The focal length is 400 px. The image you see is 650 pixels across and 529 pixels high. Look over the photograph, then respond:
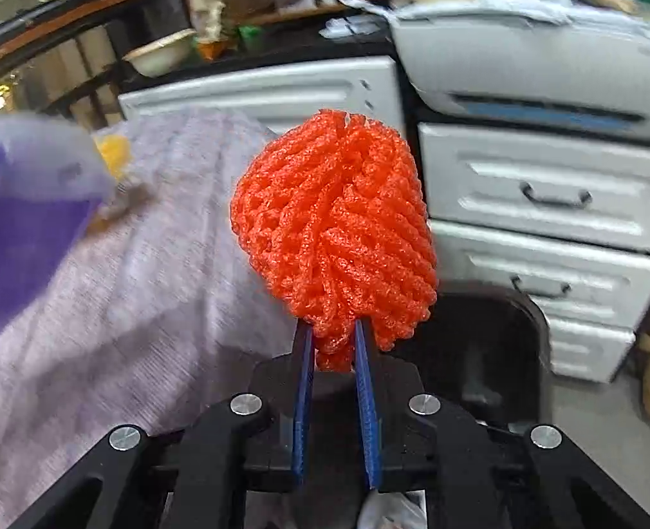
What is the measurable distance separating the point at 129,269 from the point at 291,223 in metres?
0.200

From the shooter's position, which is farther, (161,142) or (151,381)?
(161,142)

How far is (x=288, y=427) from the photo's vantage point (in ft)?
0.245

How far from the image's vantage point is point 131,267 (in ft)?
0.874

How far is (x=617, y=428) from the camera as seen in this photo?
63.9 centimetres

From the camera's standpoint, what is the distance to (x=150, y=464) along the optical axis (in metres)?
0.064

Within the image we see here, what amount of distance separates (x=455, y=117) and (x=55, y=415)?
57.8 cm

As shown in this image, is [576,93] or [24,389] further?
[576,93]

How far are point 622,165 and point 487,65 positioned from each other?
238 mm

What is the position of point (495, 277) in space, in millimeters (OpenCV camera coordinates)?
(303, 27, 661)

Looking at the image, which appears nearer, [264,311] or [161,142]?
[264,311]

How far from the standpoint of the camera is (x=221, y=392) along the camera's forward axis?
0.648 ft

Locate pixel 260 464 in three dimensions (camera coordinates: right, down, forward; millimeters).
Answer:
(-12, 37, 66)

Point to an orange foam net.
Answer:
(334, 227)

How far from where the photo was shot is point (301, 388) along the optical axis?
0.282 feet

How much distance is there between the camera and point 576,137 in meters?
0.438

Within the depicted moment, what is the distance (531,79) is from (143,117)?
609 mm

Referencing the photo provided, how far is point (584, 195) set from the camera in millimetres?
481
